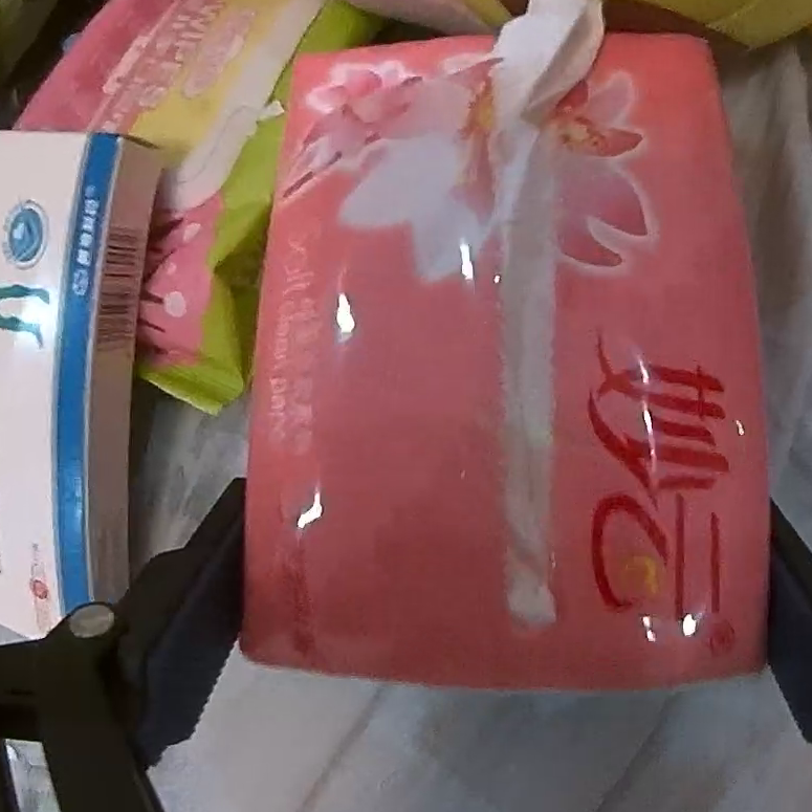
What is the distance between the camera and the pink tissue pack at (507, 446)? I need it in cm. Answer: 9
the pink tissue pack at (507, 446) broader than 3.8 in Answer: no
